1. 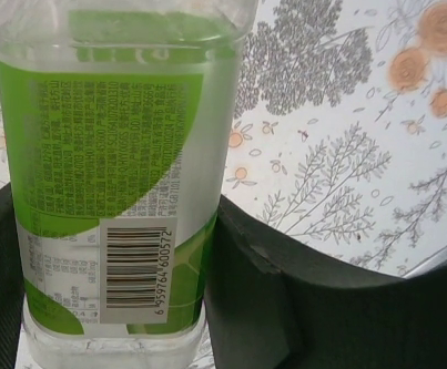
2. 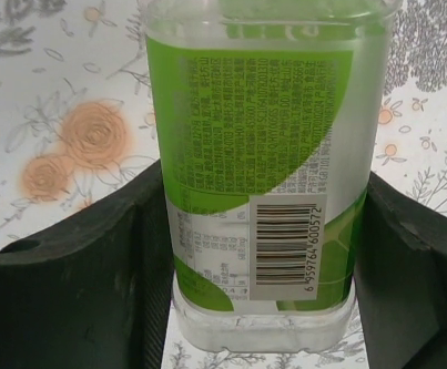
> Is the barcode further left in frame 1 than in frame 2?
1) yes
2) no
1
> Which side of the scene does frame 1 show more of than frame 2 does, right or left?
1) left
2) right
2
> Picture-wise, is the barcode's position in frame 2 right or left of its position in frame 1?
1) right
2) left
1
